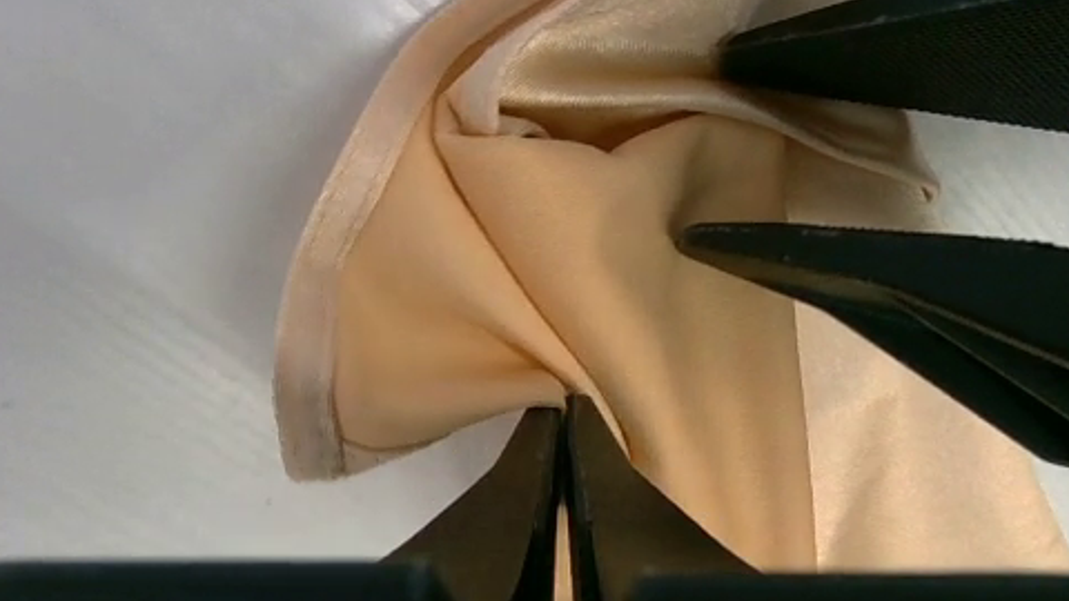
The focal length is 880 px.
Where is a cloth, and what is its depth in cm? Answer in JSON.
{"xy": [484, 268], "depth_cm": 14.6}
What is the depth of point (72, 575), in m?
0.03
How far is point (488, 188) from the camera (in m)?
0.14
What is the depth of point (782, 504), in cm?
17.9
